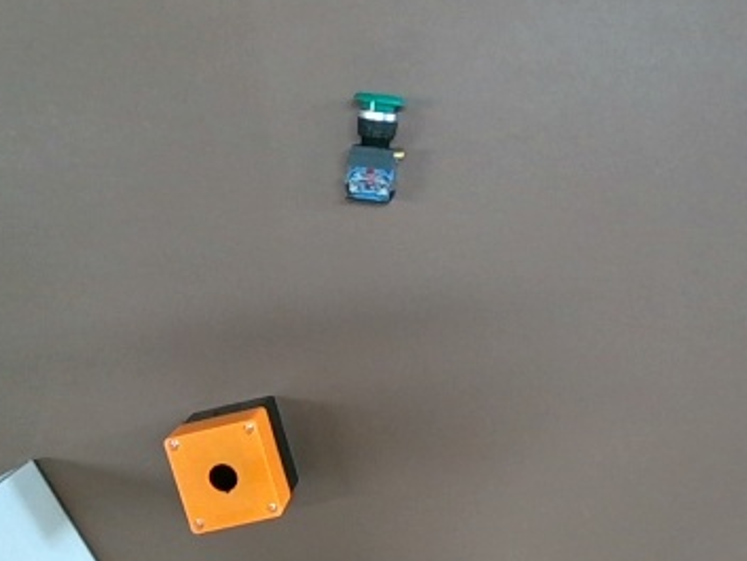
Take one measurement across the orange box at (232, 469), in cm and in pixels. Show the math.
Actual size ≈ 8.8 cm
Endpoints: (215, 410), (248, 521)
Size in the image = √((248 − 215)² + (521 − 410)²) = 116 px
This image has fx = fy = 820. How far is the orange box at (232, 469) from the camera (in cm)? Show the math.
Distance from the camera = focal length × actual size / size in the image = 820 × 8.8 / 116 = 62.2 cm
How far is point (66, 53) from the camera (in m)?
0.620
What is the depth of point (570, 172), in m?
0.625
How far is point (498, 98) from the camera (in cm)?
61.7
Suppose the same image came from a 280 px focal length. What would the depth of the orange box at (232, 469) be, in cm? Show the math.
Distance from the camera = focal length × actual size / size in the image = 280 × 8.8 / 116 = 21.2 cm
